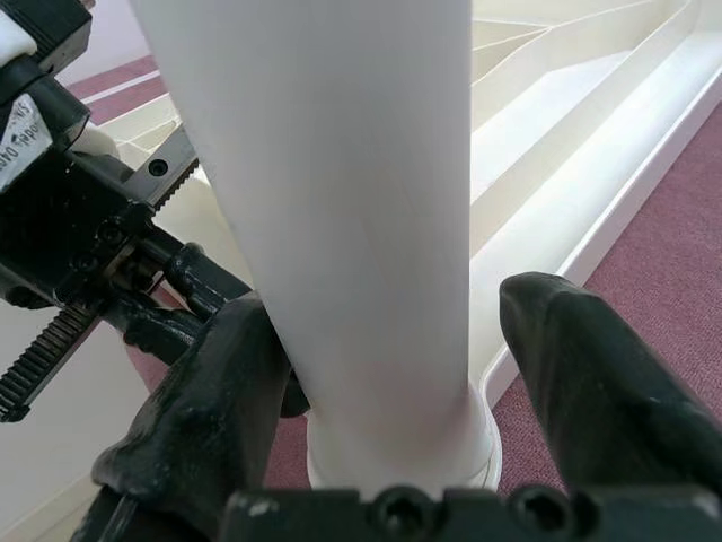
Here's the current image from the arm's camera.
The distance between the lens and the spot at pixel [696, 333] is 16.6 cm.
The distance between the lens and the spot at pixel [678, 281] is 18.3 cm.
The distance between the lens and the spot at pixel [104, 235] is 12.8 cm.
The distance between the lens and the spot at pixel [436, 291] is 7.5 cm.
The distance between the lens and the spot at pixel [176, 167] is 13.8 cm.
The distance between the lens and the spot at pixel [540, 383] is 8.3 cm.
